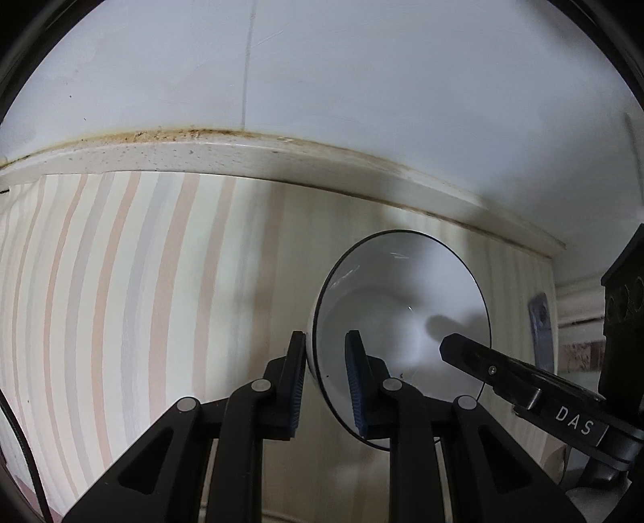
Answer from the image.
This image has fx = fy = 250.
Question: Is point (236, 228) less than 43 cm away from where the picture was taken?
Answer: Yes

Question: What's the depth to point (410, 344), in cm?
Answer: Around 15.5 cm

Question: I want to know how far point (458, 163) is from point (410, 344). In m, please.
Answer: Around 0.168 m

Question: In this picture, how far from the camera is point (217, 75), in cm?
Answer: Around 11.2 cm

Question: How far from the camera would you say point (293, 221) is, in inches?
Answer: Around 7.8 in

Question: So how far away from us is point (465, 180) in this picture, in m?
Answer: Around 0.210 m

